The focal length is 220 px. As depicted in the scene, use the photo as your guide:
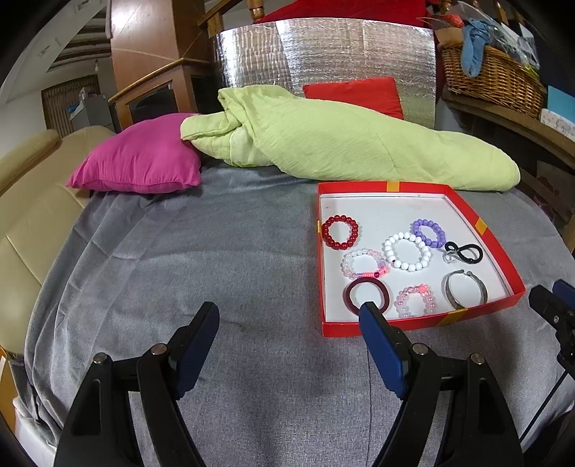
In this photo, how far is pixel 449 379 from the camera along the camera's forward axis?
5.2 centimetres

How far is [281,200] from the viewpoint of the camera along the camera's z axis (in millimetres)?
412

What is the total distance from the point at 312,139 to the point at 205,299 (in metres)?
0.34

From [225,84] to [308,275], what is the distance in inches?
39.38

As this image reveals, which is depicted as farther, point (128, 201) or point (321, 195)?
point (128, 201)

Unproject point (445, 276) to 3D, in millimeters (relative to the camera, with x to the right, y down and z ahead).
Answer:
(193, 36, 217)

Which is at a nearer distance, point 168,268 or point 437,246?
point 437,246

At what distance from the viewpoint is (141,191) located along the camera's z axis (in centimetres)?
44.6

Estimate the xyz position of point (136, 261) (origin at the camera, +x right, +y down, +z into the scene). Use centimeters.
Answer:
(-27.7, 2.7, 33.5)

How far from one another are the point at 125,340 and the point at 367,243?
1.157ft

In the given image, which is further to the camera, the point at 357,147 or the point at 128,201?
the point at 128,201

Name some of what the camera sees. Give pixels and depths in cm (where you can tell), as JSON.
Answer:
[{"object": "red cushion", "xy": [355, 95], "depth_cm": 72.5}, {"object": "beige sofa", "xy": [32, 200]}, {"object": "pink cushion", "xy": [140, 158], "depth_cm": 41.8}, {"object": "dark maroon ring", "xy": [366, 295]}, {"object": "green quilt", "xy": [341, 143], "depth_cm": 38.6}, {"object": "shallow red box", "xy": [503, 266]}]

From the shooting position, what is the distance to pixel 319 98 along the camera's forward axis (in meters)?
0.77

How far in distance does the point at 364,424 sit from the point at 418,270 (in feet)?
0.60

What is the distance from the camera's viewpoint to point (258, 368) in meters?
0.18

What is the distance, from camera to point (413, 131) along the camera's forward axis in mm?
370

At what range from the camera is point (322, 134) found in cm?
38.3

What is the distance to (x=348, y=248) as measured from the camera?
0.927 ft
